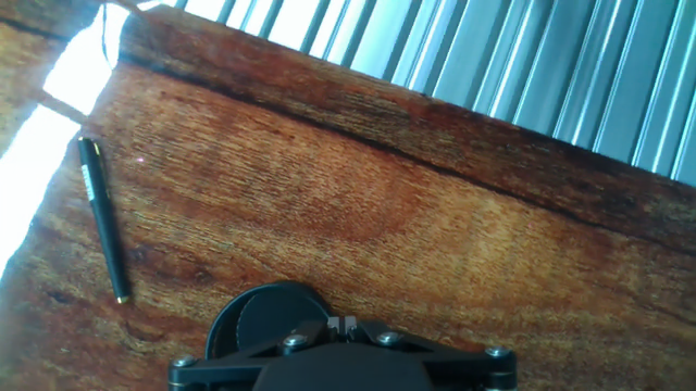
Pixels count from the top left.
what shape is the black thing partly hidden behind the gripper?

round, like a disc

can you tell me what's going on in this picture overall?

it's a view down onto a brown wooden surface with a dark pen on the left and a black item partly hidden behind the gripper at the bottom. there's ribbed silvery material past the wood at the top right, and bright light on the left edge.

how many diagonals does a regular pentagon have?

a regular pentagon has five diagonals.

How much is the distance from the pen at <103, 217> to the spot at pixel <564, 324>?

Straight line: 16 inches.

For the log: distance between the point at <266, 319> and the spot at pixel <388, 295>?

Roughly 4 inches.

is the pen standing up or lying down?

it's lying flat on the wood.

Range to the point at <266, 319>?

15 inches.

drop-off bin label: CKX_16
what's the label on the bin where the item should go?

CKX_16

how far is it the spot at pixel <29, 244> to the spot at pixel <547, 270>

I'd say 17 inches.

